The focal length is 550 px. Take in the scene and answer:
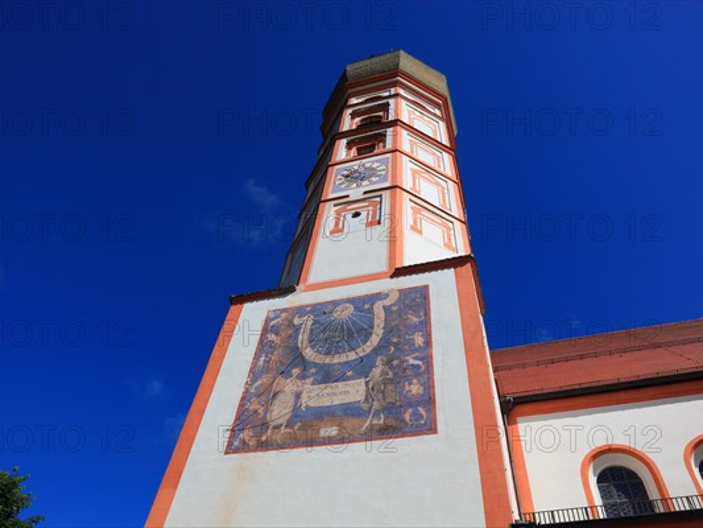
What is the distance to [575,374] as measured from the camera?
11.4 meters

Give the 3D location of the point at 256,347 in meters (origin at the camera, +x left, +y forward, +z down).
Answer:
(1.66, 9.52, 1.46)

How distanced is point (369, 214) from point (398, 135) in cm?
400

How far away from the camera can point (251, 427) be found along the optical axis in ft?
26.4

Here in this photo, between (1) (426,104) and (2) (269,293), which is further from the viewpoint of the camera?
(1) (426,104)

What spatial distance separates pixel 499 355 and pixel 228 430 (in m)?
8.10

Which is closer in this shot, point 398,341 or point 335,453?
point 335,453

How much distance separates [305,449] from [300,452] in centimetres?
8

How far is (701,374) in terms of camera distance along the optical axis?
9.36m

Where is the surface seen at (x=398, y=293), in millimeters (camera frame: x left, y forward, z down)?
(-838, 9695, 524)

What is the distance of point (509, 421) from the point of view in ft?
32.7

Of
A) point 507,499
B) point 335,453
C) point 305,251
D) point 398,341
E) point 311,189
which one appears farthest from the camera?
point 311,189

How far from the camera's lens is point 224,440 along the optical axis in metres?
7.96

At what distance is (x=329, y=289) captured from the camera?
1036cm

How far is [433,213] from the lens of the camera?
13017 mm

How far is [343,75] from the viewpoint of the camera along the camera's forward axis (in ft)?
66.3

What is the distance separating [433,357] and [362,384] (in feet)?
3.75

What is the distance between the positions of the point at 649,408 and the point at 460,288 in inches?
148

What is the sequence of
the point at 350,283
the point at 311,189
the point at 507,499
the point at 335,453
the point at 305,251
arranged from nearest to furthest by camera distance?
the point at 507,499
the point at 335,453
the point at 350,283
the point at 305,251
the point at 311,189

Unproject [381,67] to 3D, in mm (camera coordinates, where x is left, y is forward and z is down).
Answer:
(-1074, 19478, -6970)

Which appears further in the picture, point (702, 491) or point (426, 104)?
point (426, 104)

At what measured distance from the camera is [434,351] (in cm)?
828

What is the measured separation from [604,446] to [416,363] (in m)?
3.60
